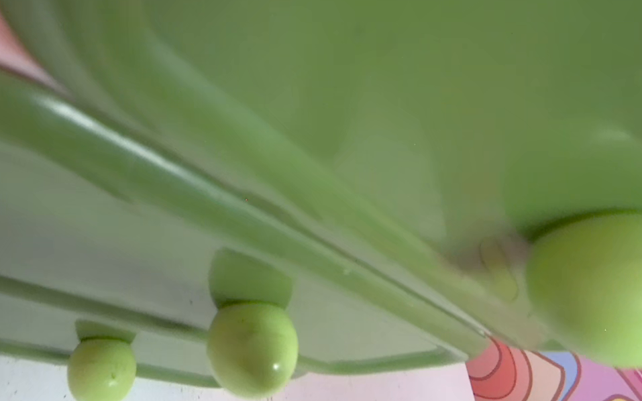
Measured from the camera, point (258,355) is 11.5 centimeters away.
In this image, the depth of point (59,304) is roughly 10.9 centimeters.
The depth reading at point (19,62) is 4.2 centimeters.
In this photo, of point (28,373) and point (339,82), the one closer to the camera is point (339,82).
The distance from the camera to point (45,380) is 17.0 centimeters.
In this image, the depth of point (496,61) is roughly 4.8 centimeters.
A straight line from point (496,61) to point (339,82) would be 1.5 centimeters long.
